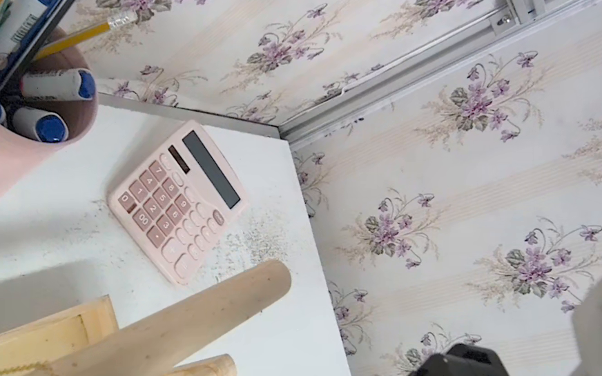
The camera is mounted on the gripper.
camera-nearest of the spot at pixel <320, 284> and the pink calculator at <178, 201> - the pink calculator at <178, 201>
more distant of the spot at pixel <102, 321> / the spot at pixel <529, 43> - the spot at pixel <529, 43>
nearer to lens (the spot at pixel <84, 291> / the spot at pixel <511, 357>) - the spot at pixel <84, 291>
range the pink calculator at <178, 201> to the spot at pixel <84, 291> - 138 millimeters
